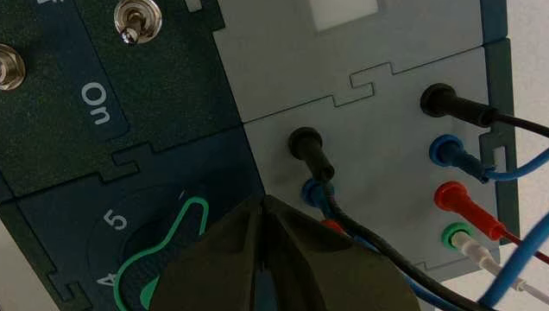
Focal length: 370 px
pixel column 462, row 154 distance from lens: 5.9 in
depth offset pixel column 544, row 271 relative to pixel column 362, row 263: 5.0 in
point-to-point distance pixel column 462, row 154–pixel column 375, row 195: 1.5 in
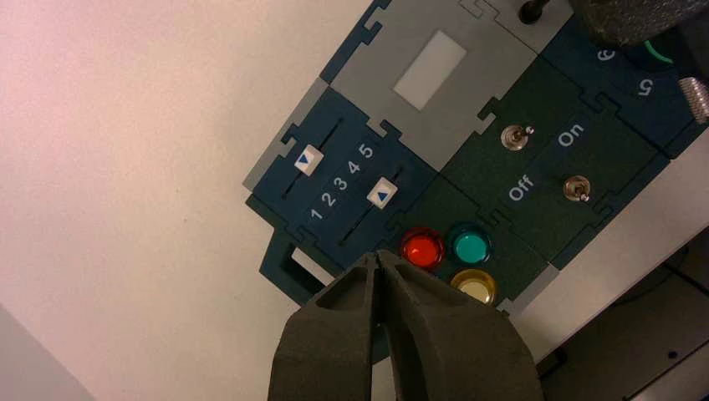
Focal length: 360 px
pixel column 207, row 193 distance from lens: 13.5 in
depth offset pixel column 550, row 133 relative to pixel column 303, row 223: -1.5 in
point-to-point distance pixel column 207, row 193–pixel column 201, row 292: 4.2 in
